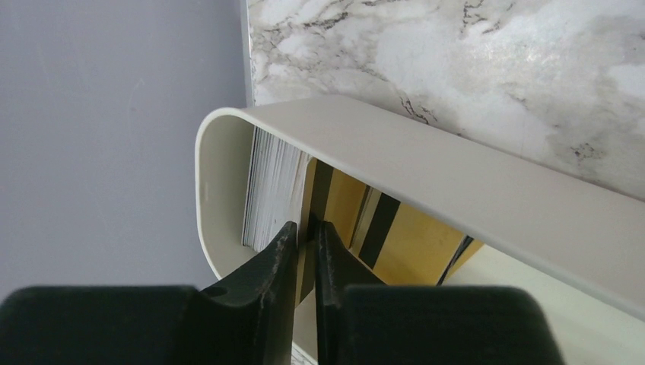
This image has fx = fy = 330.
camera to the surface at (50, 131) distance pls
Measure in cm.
Around 18 cm.
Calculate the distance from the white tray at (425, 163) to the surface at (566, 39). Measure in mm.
About 71 mm apart.
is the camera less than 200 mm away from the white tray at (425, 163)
Yes
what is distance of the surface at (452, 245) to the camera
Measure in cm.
16 cm.
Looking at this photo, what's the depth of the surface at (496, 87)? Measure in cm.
14 cm.
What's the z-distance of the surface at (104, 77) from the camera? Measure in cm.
That's 20 cm.
